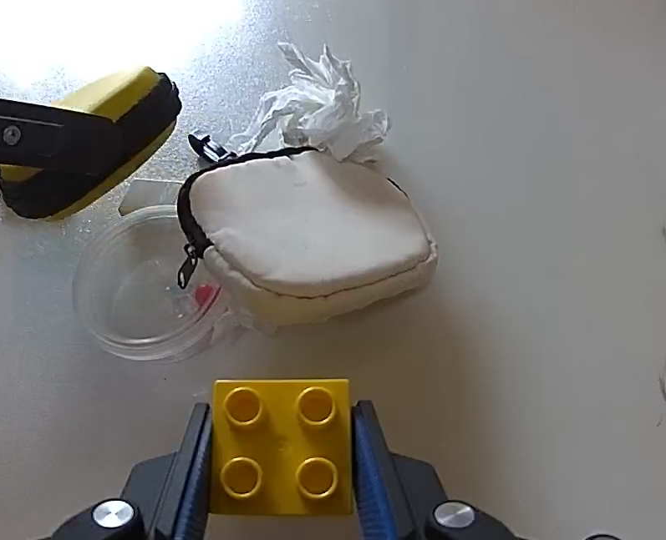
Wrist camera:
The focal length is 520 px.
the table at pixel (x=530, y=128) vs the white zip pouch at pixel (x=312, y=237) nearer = The white zip pouch.
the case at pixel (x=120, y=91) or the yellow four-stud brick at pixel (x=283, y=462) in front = The yellow four-stud brick.
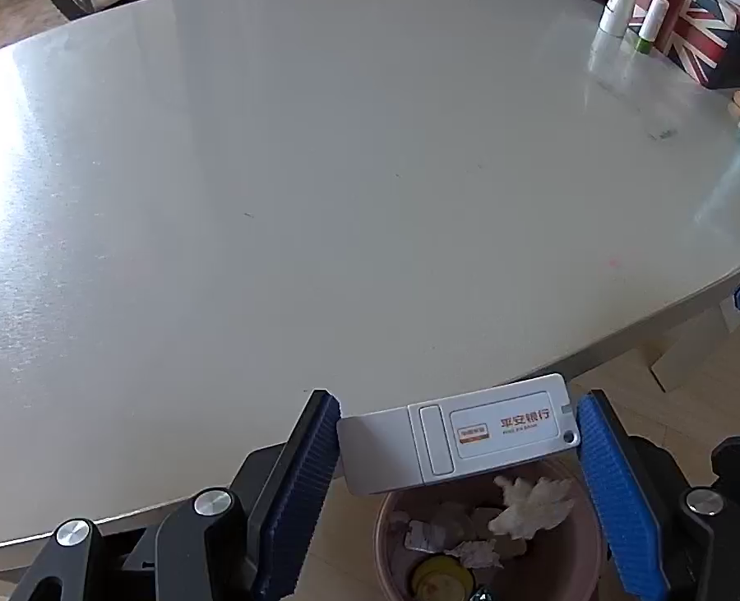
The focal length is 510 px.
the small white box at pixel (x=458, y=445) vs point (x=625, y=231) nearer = The small white box at pixel (x=458, y=445).
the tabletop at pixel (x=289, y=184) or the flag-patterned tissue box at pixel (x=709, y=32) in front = The tabletop.
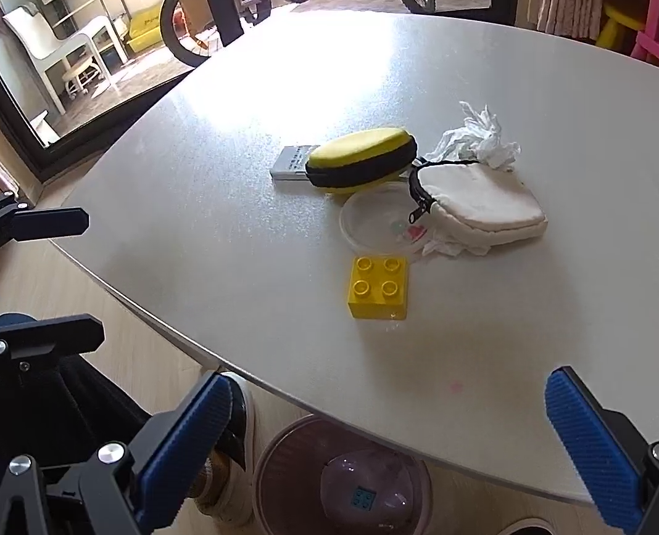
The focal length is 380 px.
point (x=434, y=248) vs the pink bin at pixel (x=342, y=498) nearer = Point (x=434, y=248).
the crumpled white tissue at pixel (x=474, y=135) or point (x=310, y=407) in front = Point (x=310, y=407).
